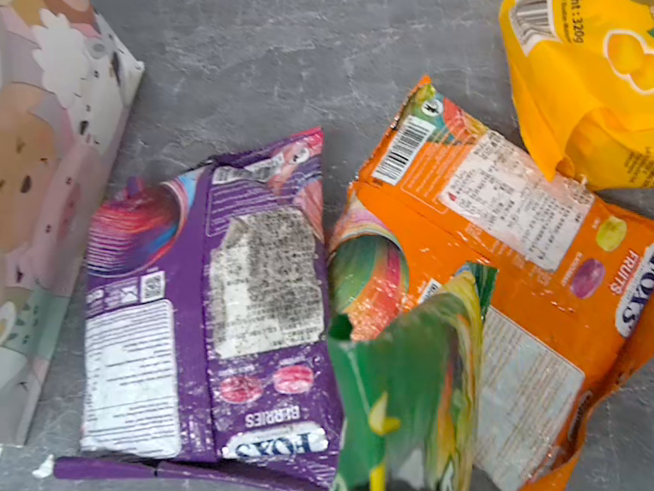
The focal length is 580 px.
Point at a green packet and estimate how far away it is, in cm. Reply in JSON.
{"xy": [404, 374], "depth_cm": 9.2}
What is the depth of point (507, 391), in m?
0.241
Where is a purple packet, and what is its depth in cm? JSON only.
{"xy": [210, 371], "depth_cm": 25.0}
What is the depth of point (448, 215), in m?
0.263
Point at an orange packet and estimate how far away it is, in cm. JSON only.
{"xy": [455, 199], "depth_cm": 26.5}
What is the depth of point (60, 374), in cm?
29.1
